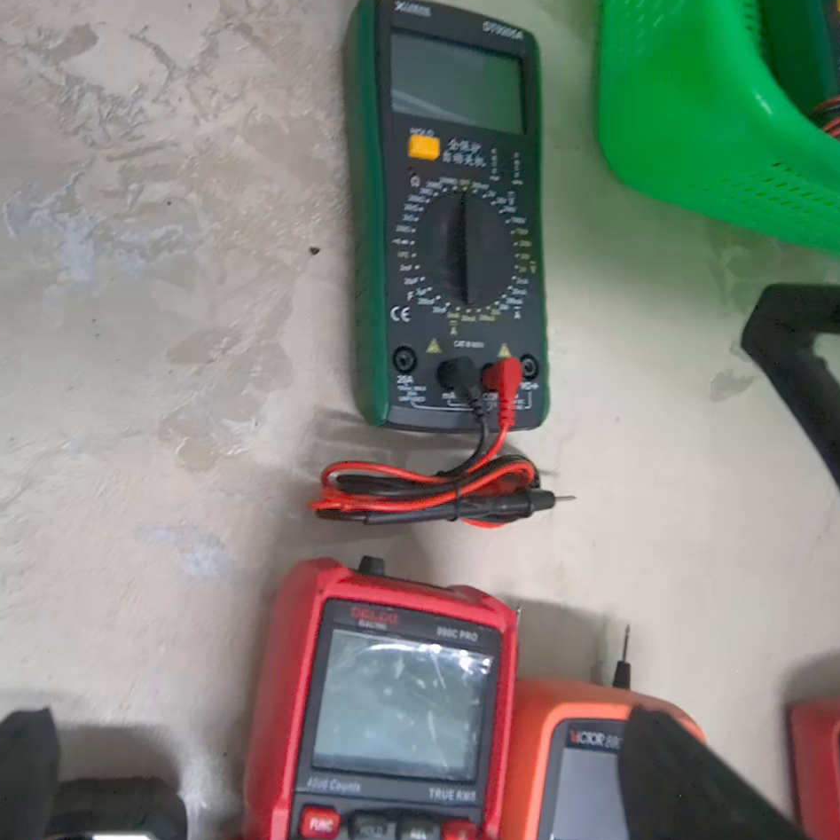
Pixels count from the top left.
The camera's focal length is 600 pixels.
How far does the camera sit from the green-edged multimeter at (443, 69)?
=> 249 mm
what is distance of the green basket to the camera
=> 239 mm
will need to grip the green-edged multimeter at (443, 69), how wide is it
=> 80 mm
how long the green-edged multimeter at (443, 69) in real life
=> 166 mm
